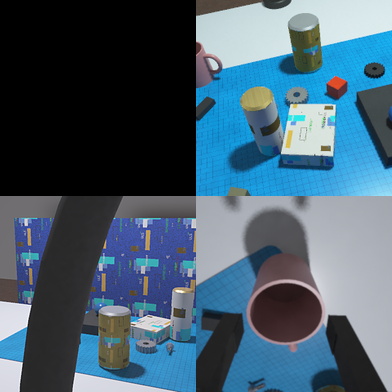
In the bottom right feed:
Q: For this image, is pixel 389,388 less than 67 cm away from the camera?
A: yep
Q: The bolt at 254,388 from the mug at 285,302, distance? Use cm. Leave out the unit.
A: 19.2
Q: Using depth, how far is pixel 287,277 from pixel 327,349? Use cm. Leave out the unit.
A: 19.9
Q: The bolt at 254,388: less than 50 cm from camera?
A: yep
Q: How far is pixel 391,356 from where the picture was taken? Use cm. Leave out the unit.
A: 32.3
